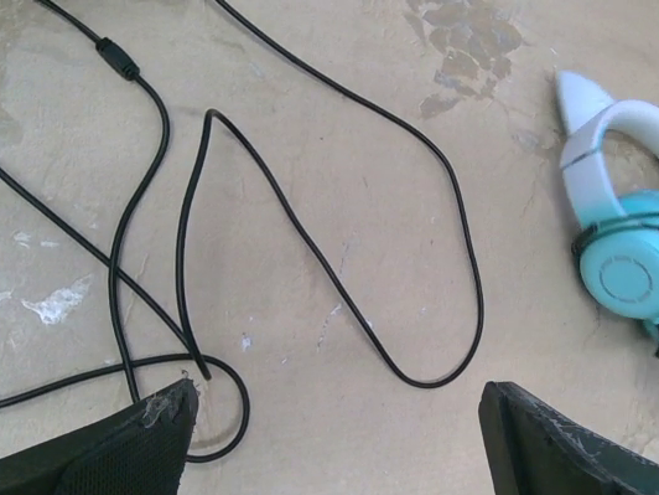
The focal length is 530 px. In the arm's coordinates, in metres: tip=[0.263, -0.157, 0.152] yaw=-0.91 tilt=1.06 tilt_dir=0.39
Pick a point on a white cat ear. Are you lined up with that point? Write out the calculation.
White cat ear: at (584, 98)
Spot straight below the gripper: (243, 393)
Error right in the picture ~ 0.234 m
Error up in the picture ~ 0.215 m
Picture right, in the arm's axes = (cos(yaw), sin(yaw)) = (cos(-0.91), sin(-0.91)) = (0.614, -0.790)
Picture up, in the arm's axes = (-sin(yaw), cos(yaw)) = (0.790, 0.614)
Move = error right * picture right + error up * picture up = 0.234 * (0.614, -0.790) + 0.215 * (0.790, 0.614) = (0.314, -0.053) m
Target = tip + move = (0.263, -0.157) + (0.314, -0.053) = (0.577, -0.210) m
Length of the move = sqrt(0.314**2 + (-0.053)**2) = 0.318 m
Lined up (within 0.02 m)? 0.318 >= 0.02, so no
